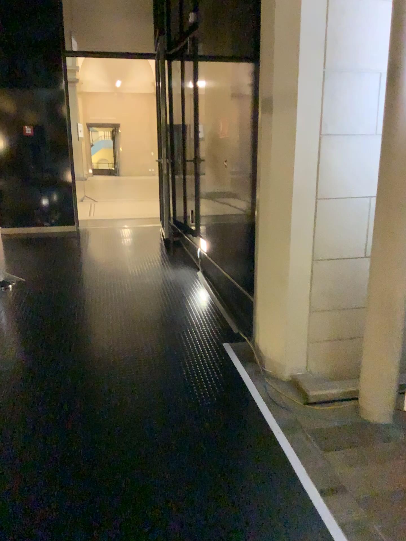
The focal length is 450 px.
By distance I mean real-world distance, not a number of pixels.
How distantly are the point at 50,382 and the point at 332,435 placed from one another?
5.69 feet

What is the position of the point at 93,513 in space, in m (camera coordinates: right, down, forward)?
(-0.46, 1.05, 1.89)

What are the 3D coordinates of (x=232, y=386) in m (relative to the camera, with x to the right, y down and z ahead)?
(0.19, 0.77, 2.81)

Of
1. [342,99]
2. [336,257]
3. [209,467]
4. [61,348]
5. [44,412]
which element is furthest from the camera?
[61,348]

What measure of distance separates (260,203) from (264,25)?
1.08m

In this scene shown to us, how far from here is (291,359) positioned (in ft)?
10.3

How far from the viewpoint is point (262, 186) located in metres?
2.94

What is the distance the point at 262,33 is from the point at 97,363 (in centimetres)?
237

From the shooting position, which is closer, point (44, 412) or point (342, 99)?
point (44, 412)

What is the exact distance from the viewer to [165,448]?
2.28m

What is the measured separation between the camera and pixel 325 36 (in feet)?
8.71

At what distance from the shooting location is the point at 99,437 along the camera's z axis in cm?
236

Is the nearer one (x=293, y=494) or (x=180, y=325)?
(x=293, y=494)

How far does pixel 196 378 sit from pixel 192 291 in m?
1.67

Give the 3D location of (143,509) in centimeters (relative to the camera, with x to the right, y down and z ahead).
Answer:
(-25, 104, 191)

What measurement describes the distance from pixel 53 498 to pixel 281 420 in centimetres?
131

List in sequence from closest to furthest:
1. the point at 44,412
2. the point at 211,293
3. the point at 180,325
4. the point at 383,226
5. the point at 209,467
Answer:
the point at 209,467, the point at 383,226, the point at 44,412, the point at 180,325, the point at 211,293

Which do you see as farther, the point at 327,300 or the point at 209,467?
the point at 327,300

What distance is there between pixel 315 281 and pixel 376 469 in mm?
1201

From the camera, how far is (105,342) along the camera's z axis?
3.38m

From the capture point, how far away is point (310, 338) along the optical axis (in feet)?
10.3

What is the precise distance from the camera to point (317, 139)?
9.13ft

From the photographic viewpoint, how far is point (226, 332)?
363 cm
